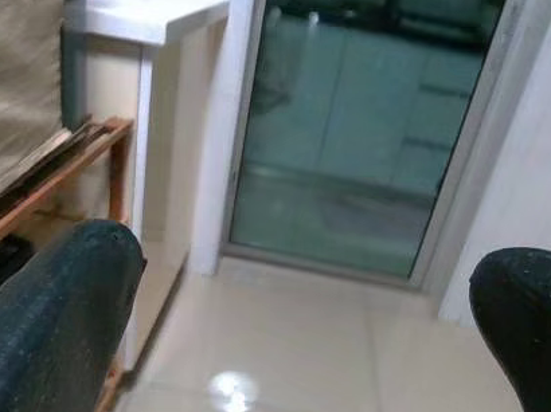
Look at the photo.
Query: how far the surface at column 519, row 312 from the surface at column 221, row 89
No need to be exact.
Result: 1.23 m.
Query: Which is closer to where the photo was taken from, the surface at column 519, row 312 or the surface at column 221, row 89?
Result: The surface at column 519, row 312.
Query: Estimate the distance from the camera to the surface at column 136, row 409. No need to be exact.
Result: 1.06 m.
